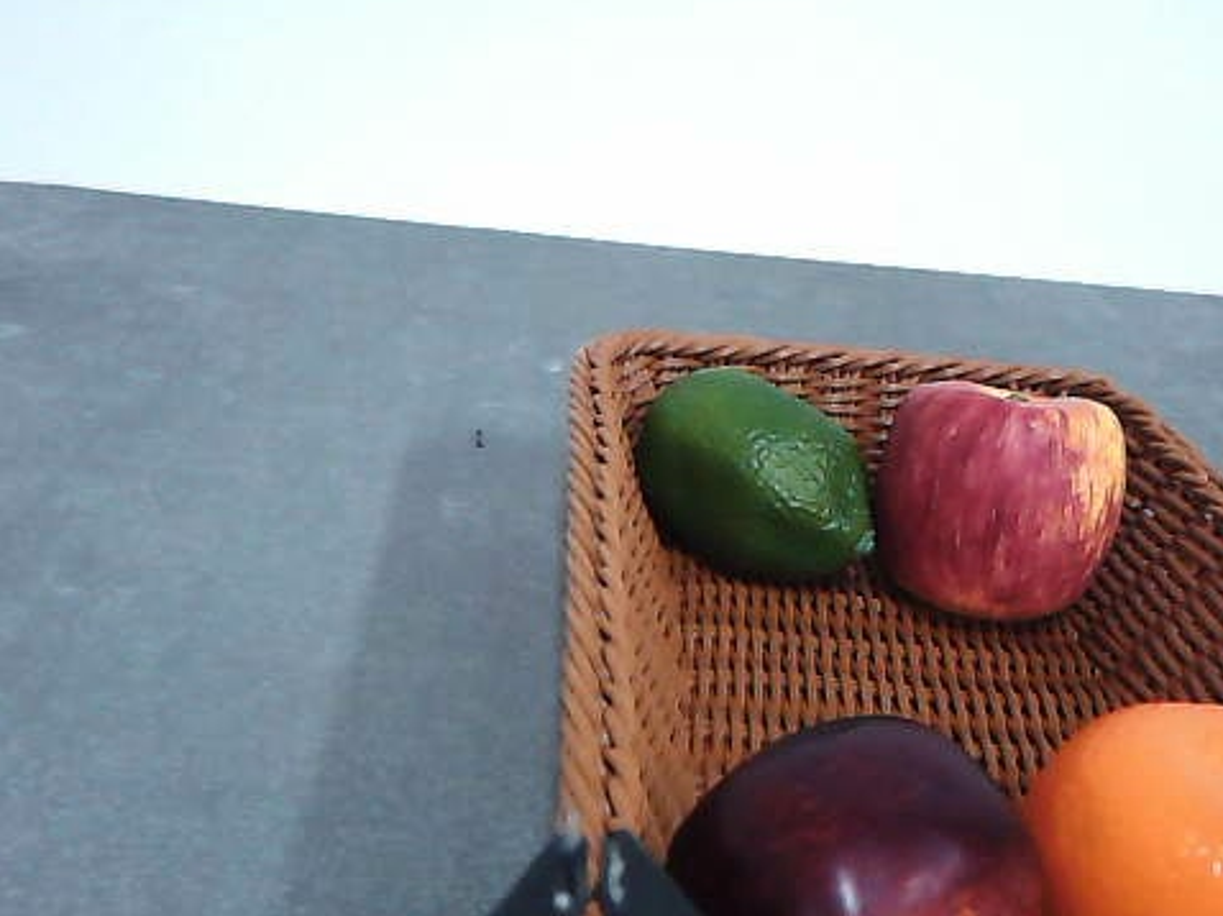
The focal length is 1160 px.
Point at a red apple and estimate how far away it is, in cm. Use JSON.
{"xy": [999, 482], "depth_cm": 32.7}
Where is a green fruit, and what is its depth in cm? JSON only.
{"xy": [750, 474], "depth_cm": 34.9}
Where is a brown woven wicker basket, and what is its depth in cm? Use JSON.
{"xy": [692, 666], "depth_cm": 33.3}
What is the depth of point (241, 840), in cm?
27.8
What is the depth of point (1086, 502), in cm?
33.0
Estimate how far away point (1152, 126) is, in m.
0.68
